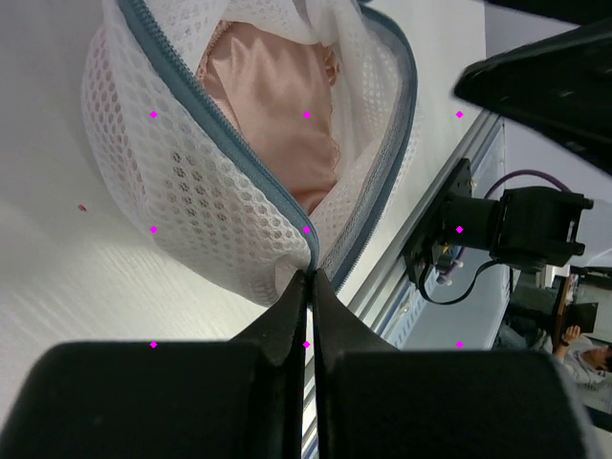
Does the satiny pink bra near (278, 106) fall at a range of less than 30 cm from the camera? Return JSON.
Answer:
{"estimate": true}
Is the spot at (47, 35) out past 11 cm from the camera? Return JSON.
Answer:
{"estimate": true}
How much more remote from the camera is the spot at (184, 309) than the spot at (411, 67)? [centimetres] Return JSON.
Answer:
{"estimate_cm": 2.9}
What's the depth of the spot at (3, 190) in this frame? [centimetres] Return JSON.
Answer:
{"estimate_cm": 13.7}
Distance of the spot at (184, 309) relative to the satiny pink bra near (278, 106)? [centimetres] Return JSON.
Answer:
{"estimate_cm": 12.8}
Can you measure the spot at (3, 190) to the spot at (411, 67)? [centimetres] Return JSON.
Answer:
{"estimate_cm": 17.9}
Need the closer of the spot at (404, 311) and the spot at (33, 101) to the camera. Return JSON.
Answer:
{"estimate": "spot at (33, 101)"}
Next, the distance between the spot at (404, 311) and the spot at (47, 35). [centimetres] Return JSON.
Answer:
{"estimate_cm": 40.2}
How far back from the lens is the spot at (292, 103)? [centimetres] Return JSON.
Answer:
{"estimate_cm": 22.6}
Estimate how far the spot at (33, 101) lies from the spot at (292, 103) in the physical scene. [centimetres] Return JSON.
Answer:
{"estimate_cm": 13.0}
